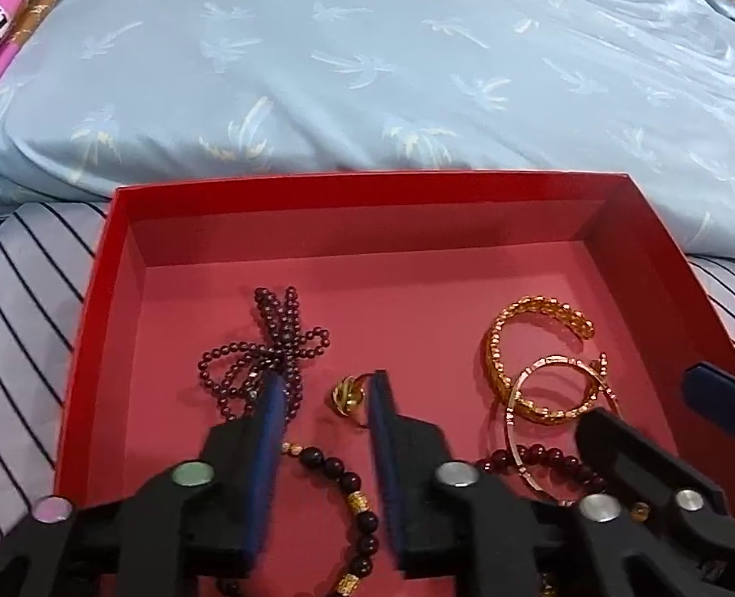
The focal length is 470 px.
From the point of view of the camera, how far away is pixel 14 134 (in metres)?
0.199

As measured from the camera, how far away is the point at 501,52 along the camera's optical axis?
296 millimetres

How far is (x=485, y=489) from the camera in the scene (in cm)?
7.6

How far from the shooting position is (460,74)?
0.268m

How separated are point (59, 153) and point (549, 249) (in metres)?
0.267

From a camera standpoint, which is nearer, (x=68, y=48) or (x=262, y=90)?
(x=262, y=90)

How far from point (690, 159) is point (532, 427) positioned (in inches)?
8.87

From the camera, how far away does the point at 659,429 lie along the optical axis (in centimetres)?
18.1

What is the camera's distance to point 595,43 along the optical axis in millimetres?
344

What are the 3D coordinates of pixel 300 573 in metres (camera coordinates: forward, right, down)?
(0.138, -0.020, 0.093)

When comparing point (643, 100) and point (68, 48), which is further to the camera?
point (643, 100)

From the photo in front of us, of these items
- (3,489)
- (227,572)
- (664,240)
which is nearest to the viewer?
(227,572)

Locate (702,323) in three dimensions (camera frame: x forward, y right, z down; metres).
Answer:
(0.167, 0.145, 0.014)

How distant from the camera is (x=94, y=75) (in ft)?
0.752

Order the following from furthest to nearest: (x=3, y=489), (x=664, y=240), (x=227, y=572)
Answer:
(x=664, y=240), (x=3, y=489), (x=227, y=572)

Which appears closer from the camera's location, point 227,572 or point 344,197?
point 227,572

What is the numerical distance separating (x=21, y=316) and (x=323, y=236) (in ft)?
0.491

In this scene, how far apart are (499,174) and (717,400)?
129 mm

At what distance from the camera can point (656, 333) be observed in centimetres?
19.5

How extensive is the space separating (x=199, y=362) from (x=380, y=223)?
97 millimetres

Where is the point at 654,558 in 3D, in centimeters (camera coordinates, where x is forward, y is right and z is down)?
(5.6, 4.6, 4.2)

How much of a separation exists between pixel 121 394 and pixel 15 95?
0.700 feet

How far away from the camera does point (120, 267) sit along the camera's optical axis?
16.5 cm
